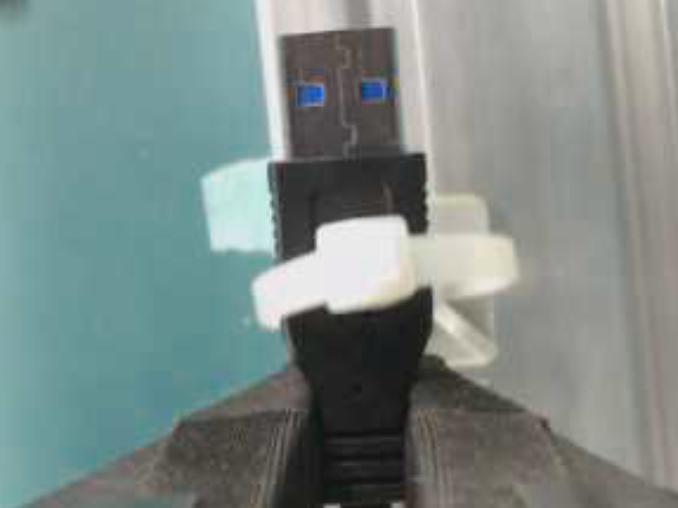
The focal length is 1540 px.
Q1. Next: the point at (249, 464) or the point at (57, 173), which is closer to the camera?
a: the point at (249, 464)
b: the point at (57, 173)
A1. a

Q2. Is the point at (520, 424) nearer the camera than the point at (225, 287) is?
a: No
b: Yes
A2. b

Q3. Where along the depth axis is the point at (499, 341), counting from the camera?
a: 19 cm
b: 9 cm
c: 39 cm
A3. a

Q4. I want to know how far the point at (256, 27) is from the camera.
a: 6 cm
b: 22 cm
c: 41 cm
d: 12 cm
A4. b

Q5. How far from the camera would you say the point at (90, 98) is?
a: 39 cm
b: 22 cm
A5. b

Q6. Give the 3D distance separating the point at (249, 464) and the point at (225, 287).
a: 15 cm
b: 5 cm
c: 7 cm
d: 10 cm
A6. d

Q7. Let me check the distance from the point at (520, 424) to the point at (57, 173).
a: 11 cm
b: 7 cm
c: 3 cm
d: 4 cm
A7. a

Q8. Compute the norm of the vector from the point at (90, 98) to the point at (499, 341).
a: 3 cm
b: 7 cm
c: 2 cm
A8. b

